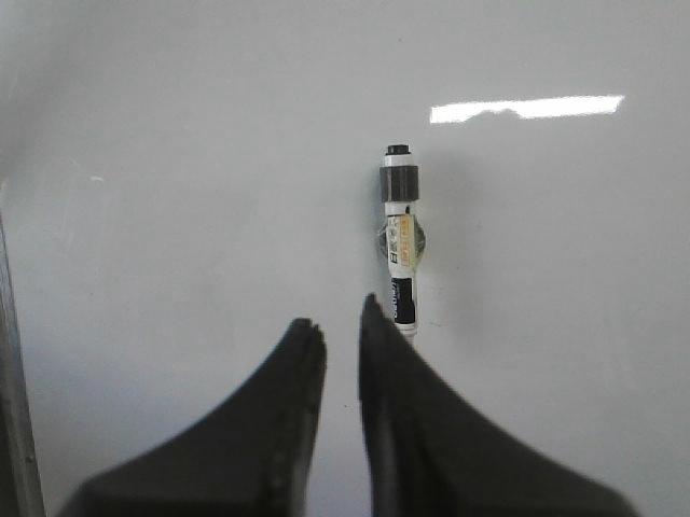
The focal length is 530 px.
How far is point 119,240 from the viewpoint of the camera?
0.371 meters

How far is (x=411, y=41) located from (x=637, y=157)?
6.17 inches

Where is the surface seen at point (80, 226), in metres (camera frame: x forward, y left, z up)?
(0.373, 0.186, 0.006)

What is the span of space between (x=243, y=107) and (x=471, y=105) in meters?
0.148

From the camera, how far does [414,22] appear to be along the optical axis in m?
0.331

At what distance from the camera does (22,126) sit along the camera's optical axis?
0.371 meters

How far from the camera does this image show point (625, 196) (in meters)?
0.331

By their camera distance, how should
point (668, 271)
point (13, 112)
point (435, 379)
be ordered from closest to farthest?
point (435, 379) → point (668, 271) → point (13, 112)

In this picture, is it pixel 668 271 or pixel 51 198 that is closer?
pixel 668 271

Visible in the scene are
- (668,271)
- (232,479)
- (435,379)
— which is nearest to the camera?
(232,479)

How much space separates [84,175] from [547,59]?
12.34 inches

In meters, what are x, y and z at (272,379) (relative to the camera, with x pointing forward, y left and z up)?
(0.093, 0.013, -0.026)

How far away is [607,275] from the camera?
0.338m

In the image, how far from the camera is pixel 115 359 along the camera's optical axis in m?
0.388

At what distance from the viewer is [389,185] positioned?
0.317 metres

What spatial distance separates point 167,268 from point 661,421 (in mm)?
346

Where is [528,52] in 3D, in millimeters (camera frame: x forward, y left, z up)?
(326, -112, 112)

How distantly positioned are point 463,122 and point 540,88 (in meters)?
0.050

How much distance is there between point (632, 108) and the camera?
0.323m

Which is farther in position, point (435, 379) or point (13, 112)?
point (13, 112)

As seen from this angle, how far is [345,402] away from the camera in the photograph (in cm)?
37.3

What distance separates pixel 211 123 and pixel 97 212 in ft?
0.339
